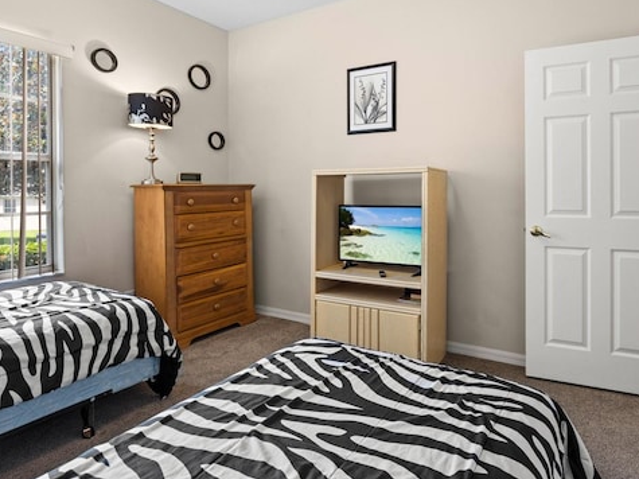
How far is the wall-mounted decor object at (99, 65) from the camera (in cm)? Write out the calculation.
Opposite edges: (89, 60), (117, 60)
Real span: about 21.4 cm
Apparent span = 117 - 89 = 28 px
Focal length: about 430 px
Depth = focal length * real span / apparent span = 430 * 21.4 / 28 = 328.6 cm
